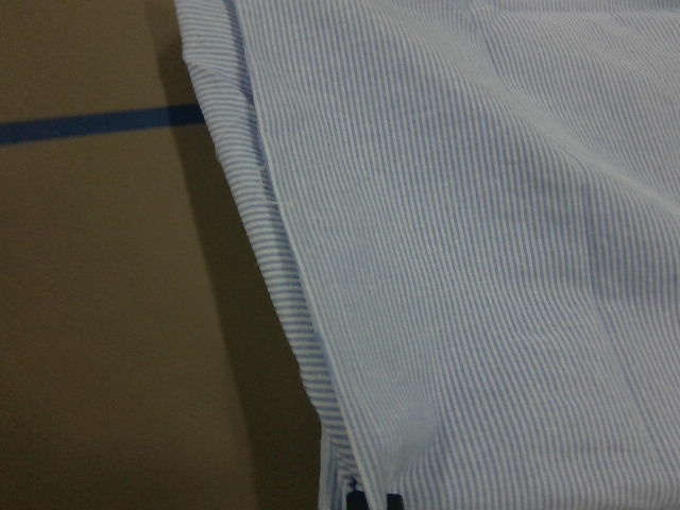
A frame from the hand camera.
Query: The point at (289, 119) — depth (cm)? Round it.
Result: 20 cm
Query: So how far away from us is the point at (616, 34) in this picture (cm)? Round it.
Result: 25 cm
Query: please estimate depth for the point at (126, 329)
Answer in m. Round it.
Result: 0.19 m
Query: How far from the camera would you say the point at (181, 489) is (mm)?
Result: 170 mm
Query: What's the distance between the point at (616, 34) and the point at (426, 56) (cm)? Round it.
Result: 12 cm
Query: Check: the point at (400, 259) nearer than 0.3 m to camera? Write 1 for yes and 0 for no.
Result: 1
